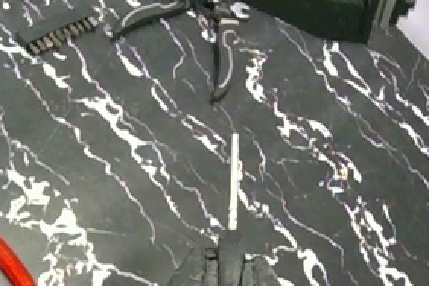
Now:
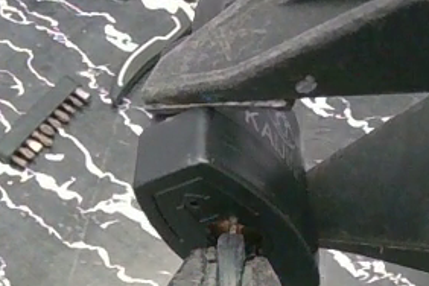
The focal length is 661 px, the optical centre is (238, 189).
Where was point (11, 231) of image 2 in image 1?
[14, 93]
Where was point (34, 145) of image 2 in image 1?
[47, 42]
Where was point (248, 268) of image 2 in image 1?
on the gripper
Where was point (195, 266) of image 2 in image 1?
on the gripper
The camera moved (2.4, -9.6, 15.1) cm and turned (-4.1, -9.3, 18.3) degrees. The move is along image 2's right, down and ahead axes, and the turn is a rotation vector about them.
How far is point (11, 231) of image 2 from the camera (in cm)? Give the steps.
Same point in image 1: (14, 93)
Lens distortion: small
With the camera's turn undone = (14, 93) rotated by (4.1, 9.3, -18.3) degrees = (100, 107)
Disparity in y = 107 - 231 = -124 px
Pixels from centre = 107 - 189 = -82 px
Depth = (focal length · move down - pixels from centre · move ahead) / disparity = (661 · (-9.6) - (-82) · 15.1) / (-124) = (-6345.6 - (-1238.2)) / (-124) = -5107.4 / (-124) = 41.2 cm
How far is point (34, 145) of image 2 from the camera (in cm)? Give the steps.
Same point in image 1: (47, 42)
Lens distortion: small
With the camera's turn undone = (47, 42) rotated by (4.1, 9.3, -18.3) degrees = (113, 48)
Disparity in y = 48 - 145 = -97 px
Pixels from centre = 48 - 189 = -141 px
Depth = (focal length · move down - pixels from centre · move ahead) / disparity = (661 · (-9.6) - (-141) · 15.1) / (-97) = (-6345.6 - (-2129.1)) / (-97) = -4216.5 / (-97) = 43.5 cm
